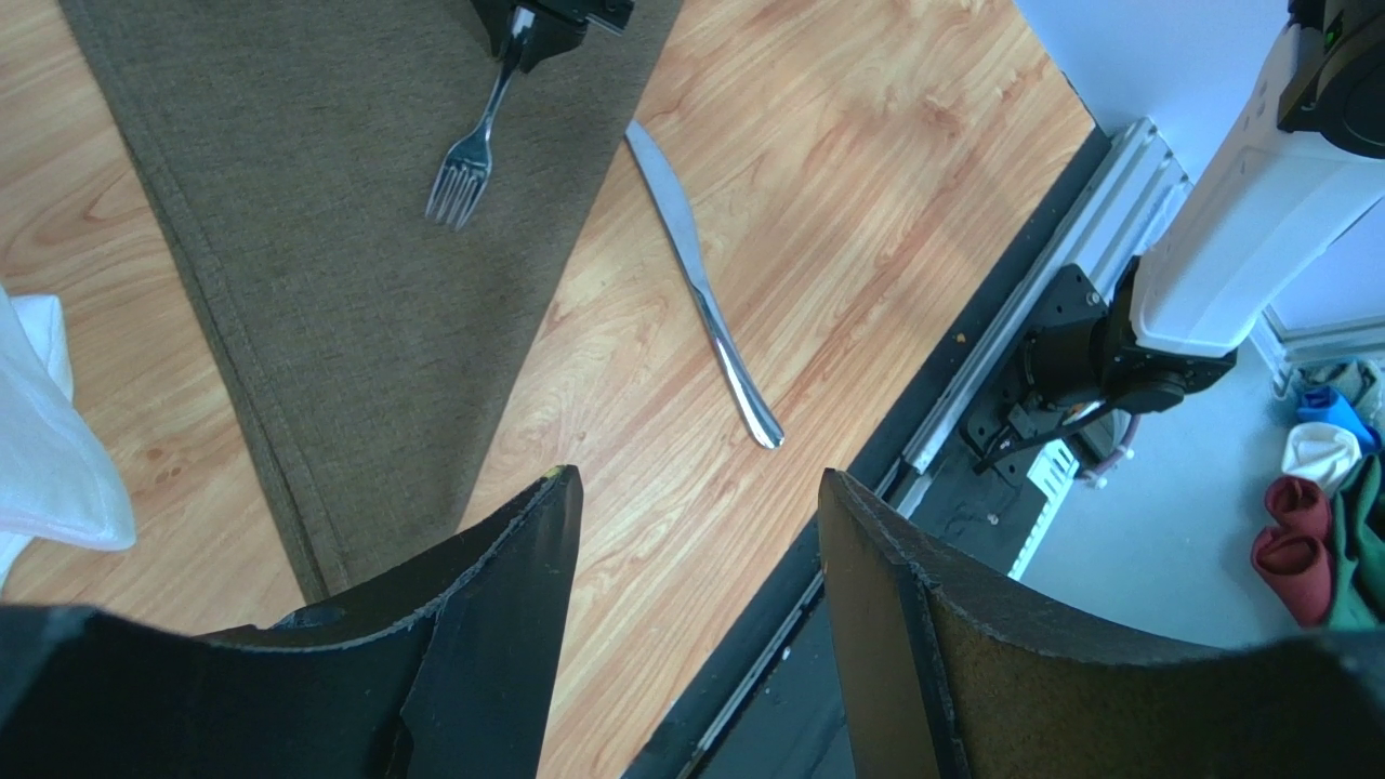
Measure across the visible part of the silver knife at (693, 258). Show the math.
Real span: about 21.9 cm
Edges: (638, 124), (773, 448)
Span in pixels = sqrt((773 - 638)^2 + (448 - 124)^2) = 351 px
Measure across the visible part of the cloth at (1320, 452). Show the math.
Real span: about 5.9 cm
Edges: (1308, 479), (1334, 425)
Span in pixels = sqrt((1334 - 1308)^2 + (479 - 425)^2) = 60 px
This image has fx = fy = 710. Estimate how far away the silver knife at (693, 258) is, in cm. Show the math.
Depth = focal length * real span / span in pixels = 710 * 21.9 / 351 = 44.3 cm
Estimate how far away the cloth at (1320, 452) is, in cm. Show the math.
Depth = focal length * real span / span in pixels = 710 * 5.9 / 60 = 69.8 cm
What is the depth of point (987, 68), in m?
0.582
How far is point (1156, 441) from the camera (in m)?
0.615
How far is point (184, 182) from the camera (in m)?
0.325
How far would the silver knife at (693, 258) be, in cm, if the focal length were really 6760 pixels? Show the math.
Depth = focal length * real span / span in pixels = 6760 * 21.9 / 351 = 421.8 cm
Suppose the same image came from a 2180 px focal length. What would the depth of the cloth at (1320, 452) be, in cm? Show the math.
Depth = focal length * real span / span in pixels = 2180 * 5.9 / 60 = 214.4 cm
